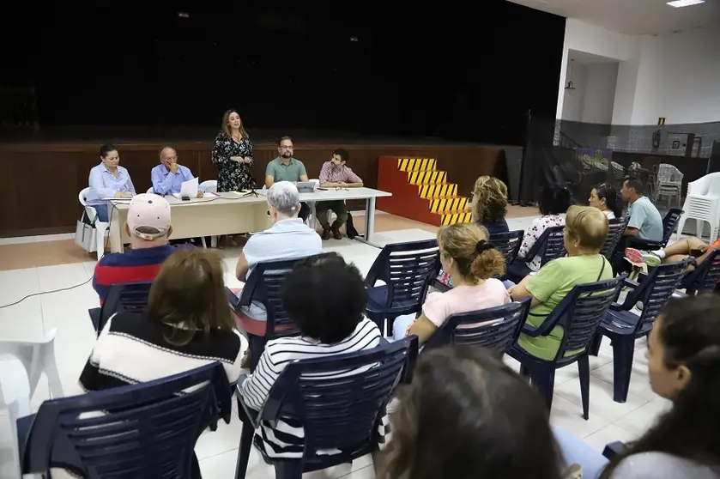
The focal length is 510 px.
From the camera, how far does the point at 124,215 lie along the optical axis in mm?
4055

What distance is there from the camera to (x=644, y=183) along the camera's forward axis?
301 inches

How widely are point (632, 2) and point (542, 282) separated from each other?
318 inches

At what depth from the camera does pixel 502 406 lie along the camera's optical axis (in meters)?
0.63

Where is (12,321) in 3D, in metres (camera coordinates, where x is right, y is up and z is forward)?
(-2.23, -0.53, 3.26)

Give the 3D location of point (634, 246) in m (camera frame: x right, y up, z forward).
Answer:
(2.23, -0.06, 4.12)

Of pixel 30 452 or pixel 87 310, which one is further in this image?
pixel 87 310

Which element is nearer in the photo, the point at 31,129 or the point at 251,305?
the point at 251,305

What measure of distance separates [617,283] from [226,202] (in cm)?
326

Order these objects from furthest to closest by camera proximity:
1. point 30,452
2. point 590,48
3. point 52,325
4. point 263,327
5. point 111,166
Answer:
point 590,48
point 111,166
point 52,325
point 263,327
point 30,452

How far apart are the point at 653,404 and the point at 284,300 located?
2.21 meters

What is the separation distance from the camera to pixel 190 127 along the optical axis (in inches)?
368

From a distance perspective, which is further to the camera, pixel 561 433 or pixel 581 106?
pixel 581 106

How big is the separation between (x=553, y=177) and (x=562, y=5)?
2.95 meters

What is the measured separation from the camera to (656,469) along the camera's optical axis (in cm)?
93

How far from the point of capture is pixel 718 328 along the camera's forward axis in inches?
40.8

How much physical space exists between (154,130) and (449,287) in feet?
23.7

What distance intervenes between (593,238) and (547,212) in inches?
65.6

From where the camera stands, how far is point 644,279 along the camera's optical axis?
2.61 metres

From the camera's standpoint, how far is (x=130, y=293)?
76.2 inches

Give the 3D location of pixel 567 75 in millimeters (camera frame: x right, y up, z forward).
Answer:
(4883, 3864, 11922)

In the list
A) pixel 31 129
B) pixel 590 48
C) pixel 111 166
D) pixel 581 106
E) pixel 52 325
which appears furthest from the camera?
pixel 581 106

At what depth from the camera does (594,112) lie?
12016mm
